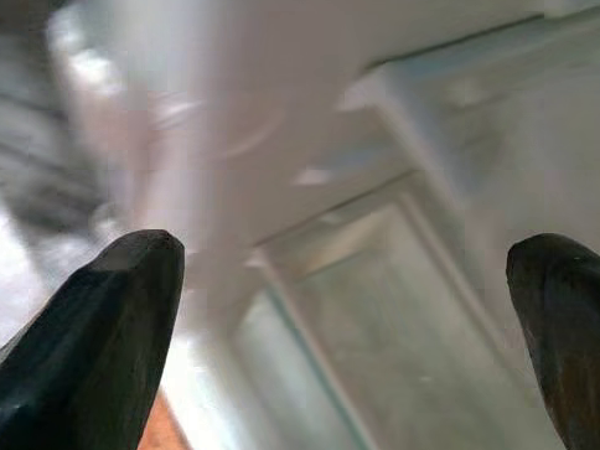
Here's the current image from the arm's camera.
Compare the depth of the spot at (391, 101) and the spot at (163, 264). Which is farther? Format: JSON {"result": "spot at (391, 101)"}
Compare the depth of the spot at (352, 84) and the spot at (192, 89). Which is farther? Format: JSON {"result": "spot at (352, 84)"}
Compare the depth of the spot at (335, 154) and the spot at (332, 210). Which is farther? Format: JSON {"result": "spot at (332, 210)"}
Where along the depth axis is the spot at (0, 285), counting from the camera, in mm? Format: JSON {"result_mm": 682}
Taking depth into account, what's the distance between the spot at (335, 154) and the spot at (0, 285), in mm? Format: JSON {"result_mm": 637}
